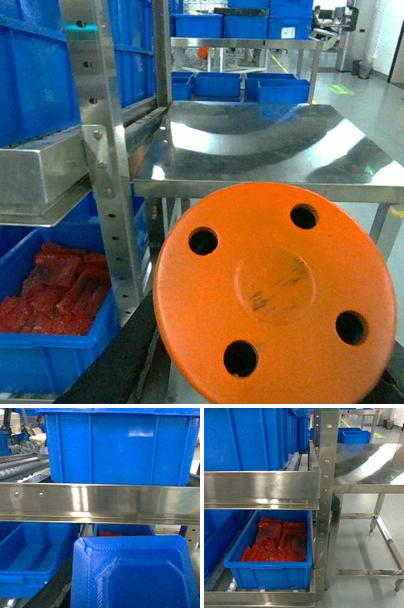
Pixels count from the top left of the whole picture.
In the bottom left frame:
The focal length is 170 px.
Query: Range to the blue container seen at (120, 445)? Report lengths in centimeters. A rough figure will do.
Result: 36 centimeters
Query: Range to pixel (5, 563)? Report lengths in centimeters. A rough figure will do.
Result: 91 centimeters
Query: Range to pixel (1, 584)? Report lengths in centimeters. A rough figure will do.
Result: 74 centimeters
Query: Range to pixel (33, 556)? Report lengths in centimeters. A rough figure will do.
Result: 103 centimeters
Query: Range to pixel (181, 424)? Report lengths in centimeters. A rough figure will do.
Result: 33 centimeters
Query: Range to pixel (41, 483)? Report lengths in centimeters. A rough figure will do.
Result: 39 centimeters
